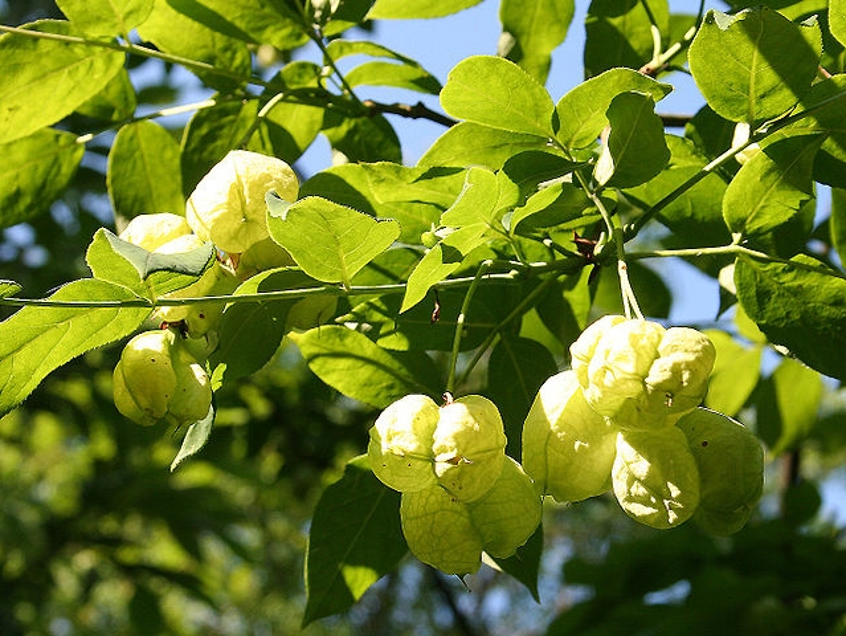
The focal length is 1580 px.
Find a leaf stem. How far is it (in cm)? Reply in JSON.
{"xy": [461, 322], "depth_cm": 40.2}
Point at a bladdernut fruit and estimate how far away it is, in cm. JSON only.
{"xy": [642, 371], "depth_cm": 34.2}
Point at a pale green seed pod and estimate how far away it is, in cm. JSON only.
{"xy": [567, 441], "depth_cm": 36.4}
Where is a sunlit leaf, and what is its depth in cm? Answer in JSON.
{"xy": [330, 237], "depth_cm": 37.5}
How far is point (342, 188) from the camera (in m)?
0.448
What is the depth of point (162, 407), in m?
0.398
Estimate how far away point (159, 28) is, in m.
0.487
